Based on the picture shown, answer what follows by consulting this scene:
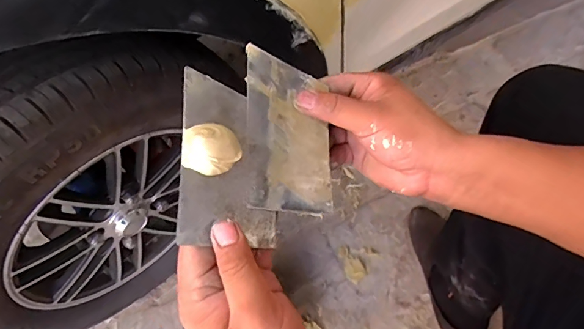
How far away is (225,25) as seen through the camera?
0.406 meters

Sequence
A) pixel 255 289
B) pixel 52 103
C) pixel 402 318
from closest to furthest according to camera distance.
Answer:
pixel 255 289
pixel 52 103
pixel 402 318

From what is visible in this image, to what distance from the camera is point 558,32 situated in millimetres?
1117

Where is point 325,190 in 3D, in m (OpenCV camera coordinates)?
(0.028, 0.021, 0.341)

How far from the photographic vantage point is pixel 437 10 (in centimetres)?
175.1

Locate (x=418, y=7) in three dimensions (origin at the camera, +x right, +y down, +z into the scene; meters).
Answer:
(0.530, -0.661, 1.747)

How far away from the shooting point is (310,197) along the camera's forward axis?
0.332 metres

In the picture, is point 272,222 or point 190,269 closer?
point 190,269

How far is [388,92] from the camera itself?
1.124 ft

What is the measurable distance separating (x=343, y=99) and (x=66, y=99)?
287mm

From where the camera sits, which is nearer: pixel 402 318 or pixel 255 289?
pixel 255 289

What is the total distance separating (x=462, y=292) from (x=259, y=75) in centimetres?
54.1

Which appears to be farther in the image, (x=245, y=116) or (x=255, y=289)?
(x=245, y=116)

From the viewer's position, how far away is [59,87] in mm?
425

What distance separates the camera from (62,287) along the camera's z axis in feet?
2.114

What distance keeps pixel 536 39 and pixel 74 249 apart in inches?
47.06

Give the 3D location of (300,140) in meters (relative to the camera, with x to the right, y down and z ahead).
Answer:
(0.007, -0.019, 0.343)

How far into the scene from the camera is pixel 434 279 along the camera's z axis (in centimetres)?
75.8

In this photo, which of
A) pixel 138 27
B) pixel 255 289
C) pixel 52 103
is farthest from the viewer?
pixel 52 103

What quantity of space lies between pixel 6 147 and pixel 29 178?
0.040 metres

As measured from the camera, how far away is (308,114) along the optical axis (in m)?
0.350

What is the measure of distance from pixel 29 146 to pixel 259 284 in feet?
0.976

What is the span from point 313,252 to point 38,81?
24.13 inches
